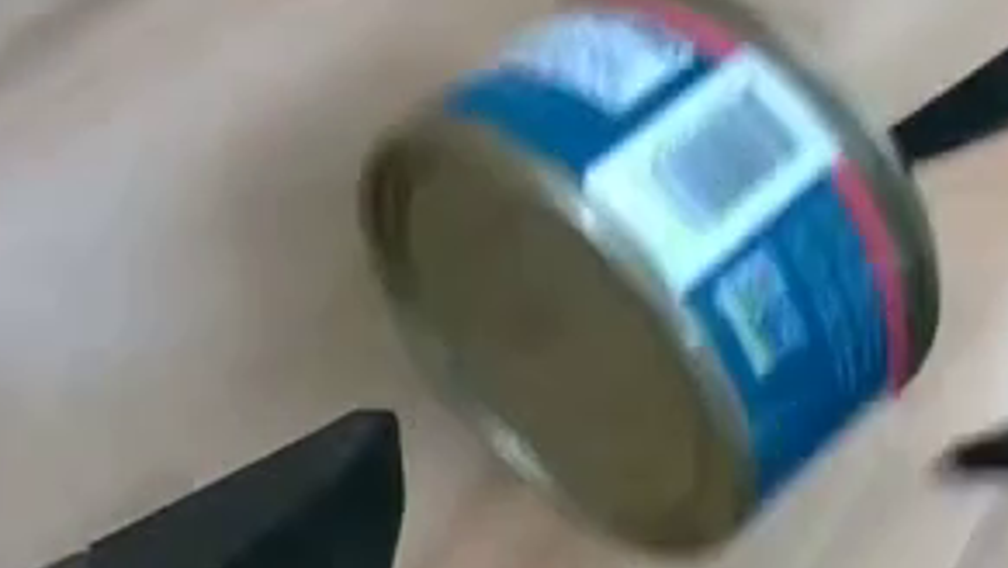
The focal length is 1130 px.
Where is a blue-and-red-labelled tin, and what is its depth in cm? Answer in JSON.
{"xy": [646, 219], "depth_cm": 13.8}
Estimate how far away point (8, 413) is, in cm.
15.5
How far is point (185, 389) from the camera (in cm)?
17.1
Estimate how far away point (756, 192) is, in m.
0.144
